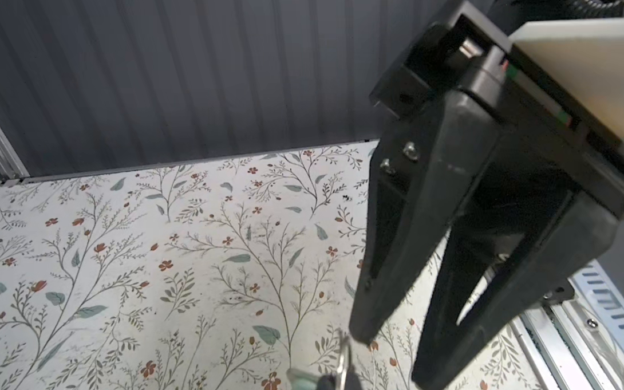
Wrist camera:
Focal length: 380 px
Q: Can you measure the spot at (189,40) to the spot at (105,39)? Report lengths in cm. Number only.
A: 12.6
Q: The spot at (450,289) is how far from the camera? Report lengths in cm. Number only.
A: 14.9
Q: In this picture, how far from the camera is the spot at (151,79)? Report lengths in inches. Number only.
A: 25.6
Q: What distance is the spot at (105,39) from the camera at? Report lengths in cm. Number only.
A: 60.8
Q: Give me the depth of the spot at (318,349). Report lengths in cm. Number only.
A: 40.1
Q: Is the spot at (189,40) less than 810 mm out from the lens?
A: Yes.
